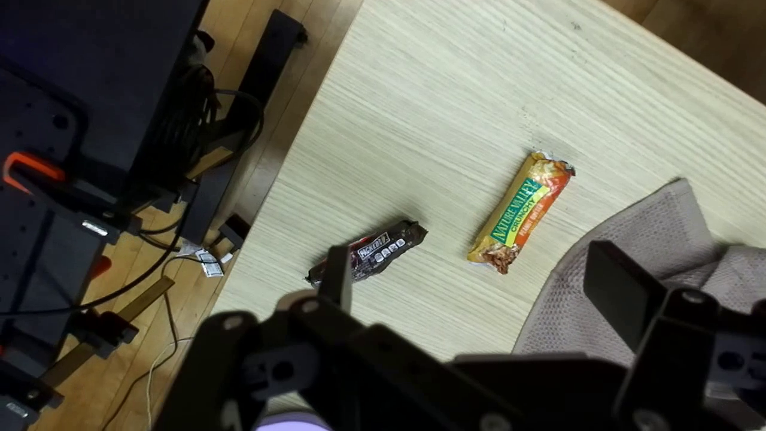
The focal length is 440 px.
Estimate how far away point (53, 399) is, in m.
0.400
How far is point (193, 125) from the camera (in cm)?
47.6
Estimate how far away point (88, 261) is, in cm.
39.0
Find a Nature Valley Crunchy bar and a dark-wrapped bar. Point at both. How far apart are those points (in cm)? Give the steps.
Nature Valley Crunchy bar: pixel (520, 212), depth ≈ 40.9 cm
Dark-wrapped bar: pixel (383, 249), depth ≈ 41.5 cm
Offset across the image ≈ 13.3 cm
Depth offset = 41.5 - 40.9 = 0.6 cm
Total distance = sqrt(offset across the image^2 + depth offset^2) = sqrt(13.3^2 + 0.6^2) = 13.3 cm
